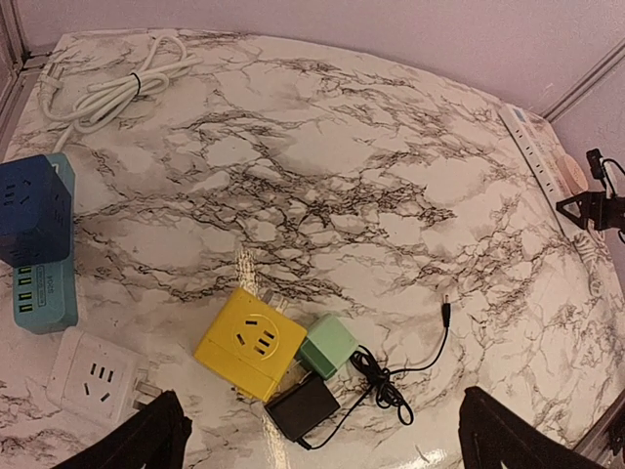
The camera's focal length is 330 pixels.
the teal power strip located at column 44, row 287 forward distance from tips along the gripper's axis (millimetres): 97
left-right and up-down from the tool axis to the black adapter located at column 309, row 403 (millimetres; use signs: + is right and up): [-9, -125]
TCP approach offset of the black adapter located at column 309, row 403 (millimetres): 99
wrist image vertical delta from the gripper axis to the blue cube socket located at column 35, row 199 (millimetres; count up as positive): +45
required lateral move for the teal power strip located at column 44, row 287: left
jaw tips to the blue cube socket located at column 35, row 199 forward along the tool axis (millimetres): 93
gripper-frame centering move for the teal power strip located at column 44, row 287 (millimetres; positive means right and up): [-213, -26]
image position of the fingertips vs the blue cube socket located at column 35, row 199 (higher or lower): lower
